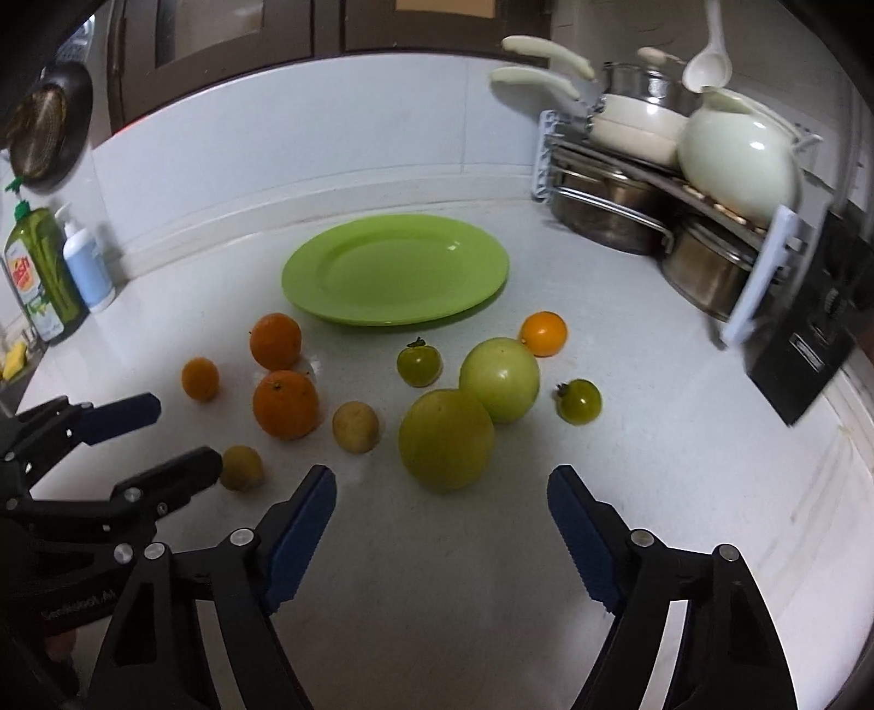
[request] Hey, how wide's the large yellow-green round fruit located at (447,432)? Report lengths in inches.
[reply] About 1.9in
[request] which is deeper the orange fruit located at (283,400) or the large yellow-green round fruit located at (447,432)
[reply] The orange fruit
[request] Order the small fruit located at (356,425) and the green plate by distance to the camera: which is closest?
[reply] The small fruit
